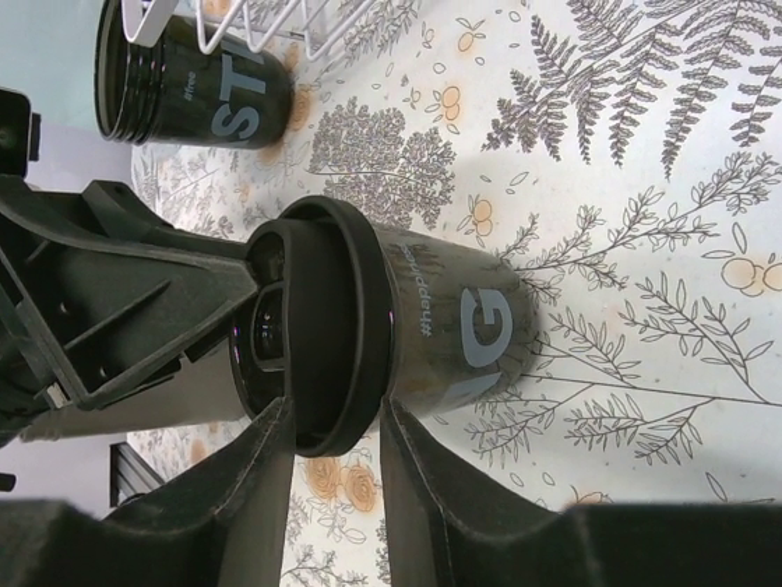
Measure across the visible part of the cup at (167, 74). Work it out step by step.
Physical span: about 12.7 cm
Edges: (95, 69), (290, 85)
Apparent span = sqrt((290 - 95)^2 + (85 - 69)^2) = 196 px
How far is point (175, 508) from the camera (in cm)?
7.5
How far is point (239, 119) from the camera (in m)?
0.35
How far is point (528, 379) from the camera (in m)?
0.23
